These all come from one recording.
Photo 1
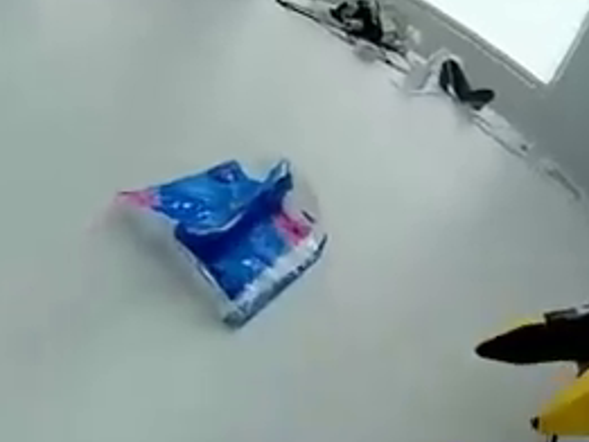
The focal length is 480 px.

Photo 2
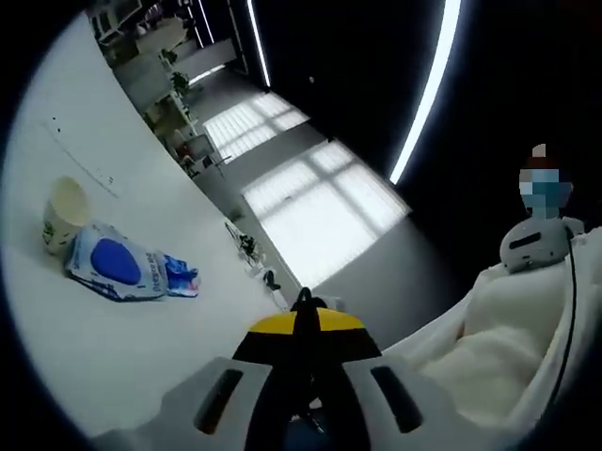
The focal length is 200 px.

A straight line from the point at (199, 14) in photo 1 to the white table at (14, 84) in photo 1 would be 46.4 cm long.
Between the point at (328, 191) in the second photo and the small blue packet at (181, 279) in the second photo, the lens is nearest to the small blue packet at (181, 279) in the second photo.
